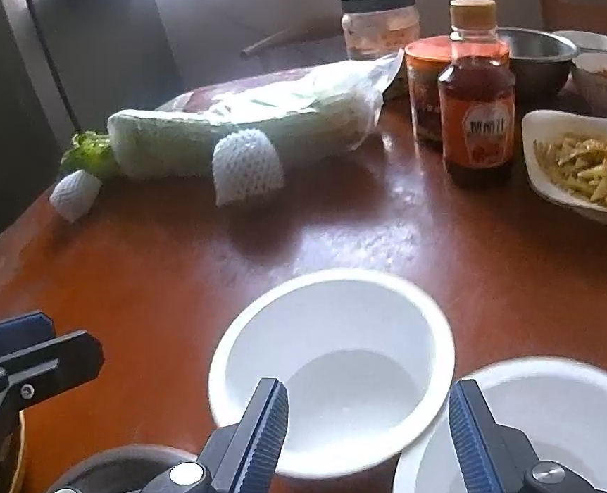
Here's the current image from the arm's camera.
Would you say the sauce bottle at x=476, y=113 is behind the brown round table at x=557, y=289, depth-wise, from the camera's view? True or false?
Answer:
true
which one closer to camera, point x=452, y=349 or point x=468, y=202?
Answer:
point x=452, y=349
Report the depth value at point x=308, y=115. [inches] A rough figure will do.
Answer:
14 inches
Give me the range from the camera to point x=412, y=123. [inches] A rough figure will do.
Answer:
18 inches
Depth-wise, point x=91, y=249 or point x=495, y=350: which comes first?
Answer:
point x=495, y=350
